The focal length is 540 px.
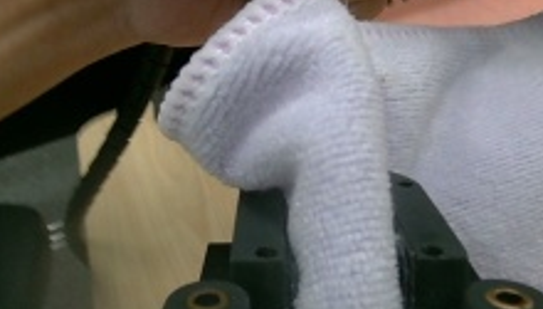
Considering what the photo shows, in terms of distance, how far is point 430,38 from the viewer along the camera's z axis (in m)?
0.144

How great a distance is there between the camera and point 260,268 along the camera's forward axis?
3.12 inches

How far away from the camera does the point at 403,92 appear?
0.129m

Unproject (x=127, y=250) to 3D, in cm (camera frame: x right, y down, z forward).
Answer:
(-8.8, 5.9, 32.8)

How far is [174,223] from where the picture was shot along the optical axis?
338mm

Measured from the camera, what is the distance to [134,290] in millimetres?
302

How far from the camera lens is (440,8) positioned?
48.6 centimetres

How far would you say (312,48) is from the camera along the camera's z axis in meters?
0.090

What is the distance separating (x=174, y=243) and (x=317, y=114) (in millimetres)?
251

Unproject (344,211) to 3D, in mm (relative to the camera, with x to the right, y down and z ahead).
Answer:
(12, 9, 87)

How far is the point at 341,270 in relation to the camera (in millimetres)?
85

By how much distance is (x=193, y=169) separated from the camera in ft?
1.234

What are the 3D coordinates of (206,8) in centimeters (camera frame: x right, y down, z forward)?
(-2.2, -4.8, 18.2)

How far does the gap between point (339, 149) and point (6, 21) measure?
14.0 cm
